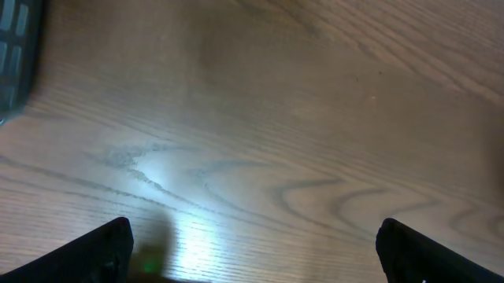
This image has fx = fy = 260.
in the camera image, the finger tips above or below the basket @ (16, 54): Below.
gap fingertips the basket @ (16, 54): 274 mm.
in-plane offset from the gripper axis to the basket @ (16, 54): 213 mm left / 43 mm up.
